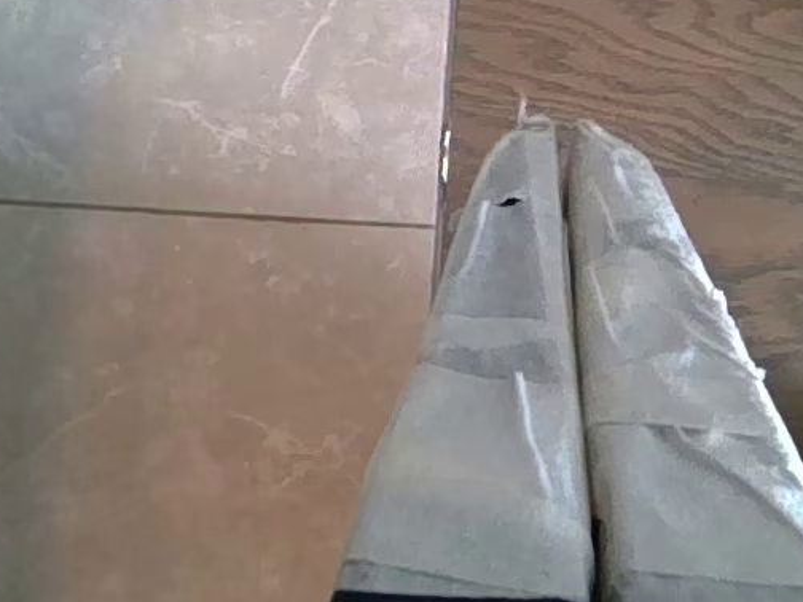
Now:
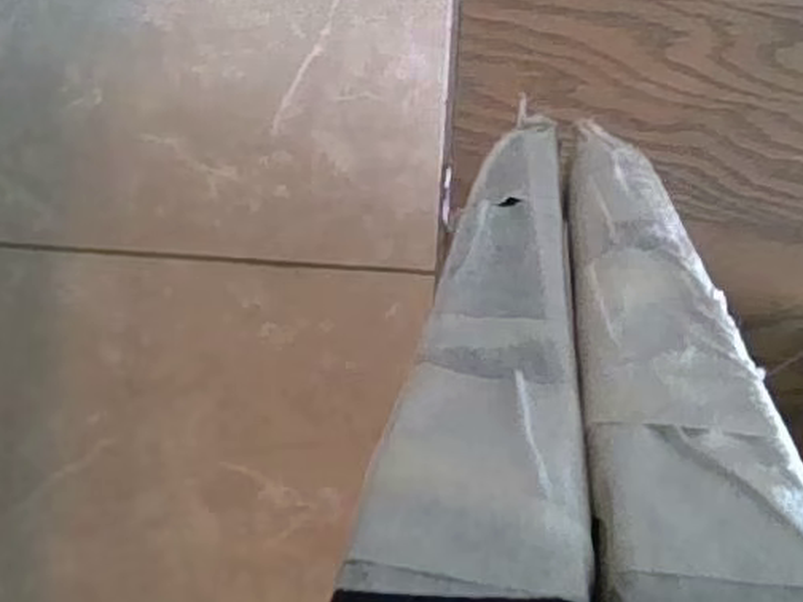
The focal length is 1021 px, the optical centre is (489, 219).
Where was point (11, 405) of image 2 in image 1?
[25, 355]
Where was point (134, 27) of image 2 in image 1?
[152, 0]
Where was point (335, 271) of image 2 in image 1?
[339, 226]
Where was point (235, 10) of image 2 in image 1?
out of view
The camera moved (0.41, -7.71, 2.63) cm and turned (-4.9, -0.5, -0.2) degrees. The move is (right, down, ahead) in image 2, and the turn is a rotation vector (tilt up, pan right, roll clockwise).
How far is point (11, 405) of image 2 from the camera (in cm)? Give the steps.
Same point in image 1: (25, 355)
Lens distortion: too large to triangulate
Depth: about 56.7 cm
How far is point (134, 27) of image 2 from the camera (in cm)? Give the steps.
Same point in image 1: (152, 0)
Lens distortion: small
Corrected for the turn = (152, 0) rotated by (4.9, 0.5, 0.2) degrees = (155, -94)
Shift in y = -94 - 27 = -121 px
Pixels from centre = -94 - 219 = -313 px
Depth = (focal length * move down - pixels from centre * move ahead) / shift = (1021 * (-7.71) - (-313) * 2.63) / (-121) = (-7871.91 - (-823.19)) / (-121) = -7048.72 / (-121) = 58.3 cm
